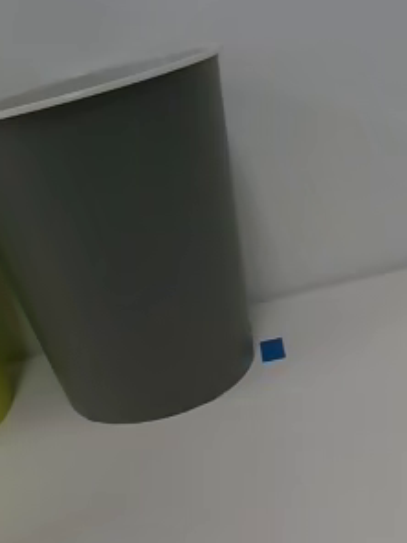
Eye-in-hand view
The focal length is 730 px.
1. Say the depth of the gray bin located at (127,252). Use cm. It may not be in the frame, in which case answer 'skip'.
48.4
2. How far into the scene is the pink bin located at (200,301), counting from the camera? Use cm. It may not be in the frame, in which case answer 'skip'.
skip
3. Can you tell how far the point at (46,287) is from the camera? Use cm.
50.8
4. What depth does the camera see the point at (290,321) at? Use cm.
63.3
